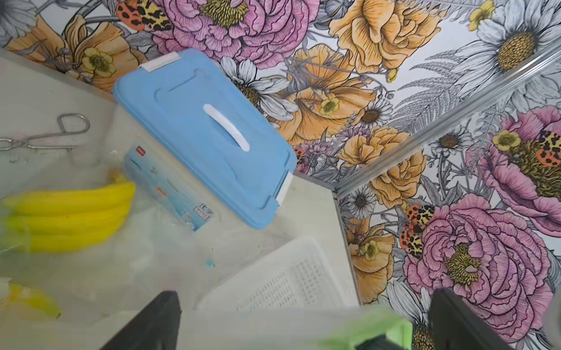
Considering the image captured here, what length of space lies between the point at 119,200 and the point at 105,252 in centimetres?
8.3

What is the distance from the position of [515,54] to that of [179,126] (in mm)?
855

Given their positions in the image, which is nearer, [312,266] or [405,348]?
[405,348]

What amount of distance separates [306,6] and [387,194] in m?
0.666

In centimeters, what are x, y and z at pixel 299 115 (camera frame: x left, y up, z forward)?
(-5.5, 16.3, 80.7)

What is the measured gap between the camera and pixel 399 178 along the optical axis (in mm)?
968

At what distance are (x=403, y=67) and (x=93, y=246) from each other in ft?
2.447

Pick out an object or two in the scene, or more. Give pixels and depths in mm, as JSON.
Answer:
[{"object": "blue-lidded box", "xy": [204, 138], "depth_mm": 509}, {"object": "white basket", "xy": [289, 279], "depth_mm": 727}, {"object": "banana", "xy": [68, 217], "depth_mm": 443}]

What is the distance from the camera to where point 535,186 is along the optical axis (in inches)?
26.23

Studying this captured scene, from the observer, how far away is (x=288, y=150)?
66.3 cm

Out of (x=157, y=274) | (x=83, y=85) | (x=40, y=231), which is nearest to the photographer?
(x=40, y=231)

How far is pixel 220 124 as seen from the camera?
55.1cm

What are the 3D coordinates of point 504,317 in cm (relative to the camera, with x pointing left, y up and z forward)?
(-54.1, -31.8, 67.1)

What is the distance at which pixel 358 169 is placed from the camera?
1.059m

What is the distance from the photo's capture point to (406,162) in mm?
963

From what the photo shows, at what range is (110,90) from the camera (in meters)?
0.662

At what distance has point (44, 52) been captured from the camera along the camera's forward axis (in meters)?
0.582
